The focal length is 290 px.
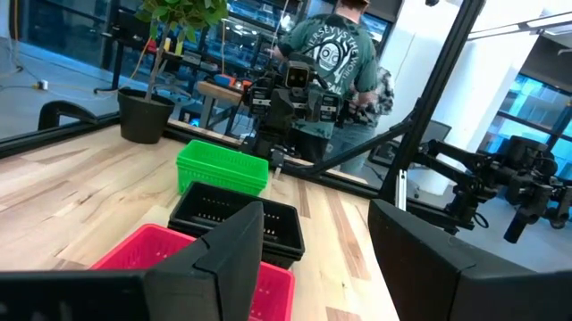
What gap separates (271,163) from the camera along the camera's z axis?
76.6 cm

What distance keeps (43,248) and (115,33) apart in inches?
174.27

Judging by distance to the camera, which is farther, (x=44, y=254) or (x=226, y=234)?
(x=44, y=254)

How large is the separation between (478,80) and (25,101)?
5123 millimetres

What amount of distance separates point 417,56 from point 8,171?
4.922 m

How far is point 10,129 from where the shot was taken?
7.083 feet

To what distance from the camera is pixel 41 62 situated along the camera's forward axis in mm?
3854

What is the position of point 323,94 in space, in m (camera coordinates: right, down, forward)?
(0.073, -0.143, 0.601)

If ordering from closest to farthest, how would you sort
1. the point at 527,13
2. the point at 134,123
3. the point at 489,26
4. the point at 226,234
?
the point at 226,234 < the point at 134,123 < the point at 527,13 < the point at 489,26

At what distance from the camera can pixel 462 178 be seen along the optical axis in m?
0.815

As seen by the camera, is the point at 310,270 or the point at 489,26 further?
the point at 489,26

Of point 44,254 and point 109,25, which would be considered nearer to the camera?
point 44,254

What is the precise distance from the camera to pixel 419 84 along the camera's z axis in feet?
14.639

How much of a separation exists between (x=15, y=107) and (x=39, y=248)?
10.285 ft

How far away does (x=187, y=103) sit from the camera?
10.622ft

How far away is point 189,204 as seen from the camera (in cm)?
38.9

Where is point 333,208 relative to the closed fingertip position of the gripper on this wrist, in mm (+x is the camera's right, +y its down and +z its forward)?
(94, 84, 561)

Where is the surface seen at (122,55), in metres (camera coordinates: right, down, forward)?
(-2.291, -1.495, 3.969)

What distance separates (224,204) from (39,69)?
454.0 centimetres

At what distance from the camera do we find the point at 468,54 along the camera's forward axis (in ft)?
12.845

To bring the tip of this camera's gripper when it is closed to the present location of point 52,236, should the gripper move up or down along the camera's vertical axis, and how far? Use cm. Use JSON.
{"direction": "down", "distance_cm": 6.3}

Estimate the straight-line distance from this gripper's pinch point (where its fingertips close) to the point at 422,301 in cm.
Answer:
4.8

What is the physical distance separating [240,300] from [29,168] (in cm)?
50.6

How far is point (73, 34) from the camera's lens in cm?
396.9

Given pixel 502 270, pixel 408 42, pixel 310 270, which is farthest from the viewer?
pixel 408 42

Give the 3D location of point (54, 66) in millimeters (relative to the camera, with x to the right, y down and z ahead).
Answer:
(-3189, -1325, 3895)

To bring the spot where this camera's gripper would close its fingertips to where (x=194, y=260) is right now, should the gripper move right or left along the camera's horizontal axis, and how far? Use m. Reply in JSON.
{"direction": "left", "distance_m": 0.030}
